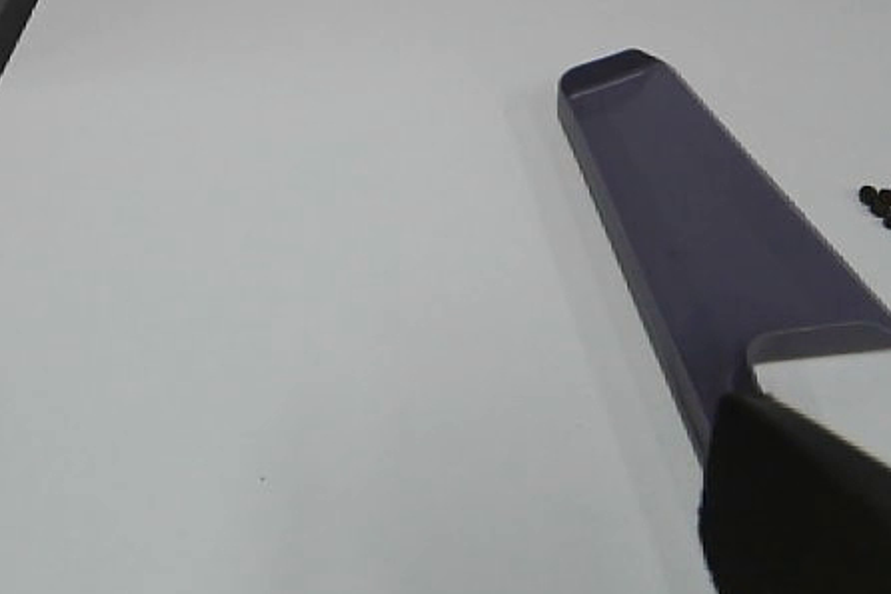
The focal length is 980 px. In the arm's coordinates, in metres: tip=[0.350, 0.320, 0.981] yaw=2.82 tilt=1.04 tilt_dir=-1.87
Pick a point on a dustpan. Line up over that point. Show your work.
Dustpan: pixel (716, 245)
Spot straight below the gripper: below the image
Offset right in the image ≈ 0.180 m
Offset up in the image ≈ 0.234 m
Image right, in the arm's axes = (cos(yaw), sin(yaw)) = (cos(2.82), sin(2.82)) = (-0.949, 0.316)
Image up, in the arm's axes = (-sin(yaw), cos(yaw)) = (-0.316, -0.949)
Move = offset right · image right + offset up · image up = 0.180 · (-0.949, 0.316) + 0.234 · (-0.316, -0.949) = (-0.245, -0.165) m
Target = tip + move = (0.350, 0.320) + (-0.245, -0.165) = (0.105, 0.155) m
Length of the move = √((-0.245)² + (-0.165)²) = 0.295 m
Lined up already (within 0.02 m)? 0.295 ≥ 0.02, so no
